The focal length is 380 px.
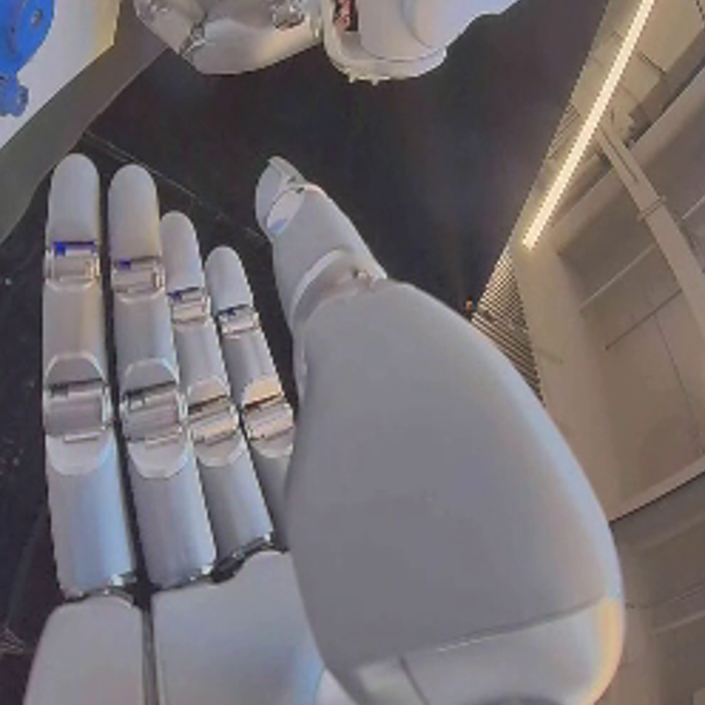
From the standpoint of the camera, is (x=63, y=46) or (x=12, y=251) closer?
(x=63, y=46)

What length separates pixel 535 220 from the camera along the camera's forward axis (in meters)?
2.094

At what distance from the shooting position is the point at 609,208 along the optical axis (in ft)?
7.467

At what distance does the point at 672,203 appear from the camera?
2.064 metres

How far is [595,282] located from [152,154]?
270.7cm

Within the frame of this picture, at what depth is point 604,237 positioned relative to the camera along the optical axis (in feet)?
7.595

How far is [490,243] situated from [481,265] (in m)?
0.066

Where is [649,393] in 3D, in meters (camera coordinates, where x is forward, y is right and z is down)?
(2.050, 1.925, 0.246)

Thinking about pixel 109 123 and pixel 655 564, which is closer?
pixel 109 123

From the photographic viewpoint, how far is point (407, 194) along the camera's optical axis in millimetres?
1035

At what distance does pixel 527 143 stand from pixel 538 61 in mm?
223

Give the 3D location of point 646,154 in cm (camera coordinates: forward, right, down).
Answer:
(222.6, 223.5, -115.5)

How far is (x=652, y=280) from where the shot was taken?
214.2 centimetres

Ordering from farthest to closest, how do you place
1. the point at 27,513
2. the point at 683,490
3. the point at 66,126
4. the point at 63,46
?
the point at 683,490, the point at 27,513, the point at 66,126, the point at 63,46

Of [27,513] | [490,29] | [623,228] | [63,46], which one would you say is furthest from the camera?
[623,228]

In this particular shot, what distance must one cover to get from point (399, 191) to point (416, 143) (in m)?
0.120

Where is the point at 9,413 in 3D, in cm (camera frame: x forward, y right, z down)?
(53.9, -63.5, 10.4)

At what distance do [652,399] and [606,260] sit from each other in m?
0.831

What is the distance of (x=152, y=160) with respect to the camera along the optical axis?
76.8 cm

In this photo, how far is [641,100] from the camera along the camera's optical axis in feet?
7.285

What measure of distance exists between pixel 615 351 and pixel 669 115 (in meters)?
1.557

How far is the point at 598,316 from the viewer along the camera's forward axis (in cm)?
240.4

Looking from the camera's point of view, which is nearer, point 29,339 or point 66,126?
point 66,126
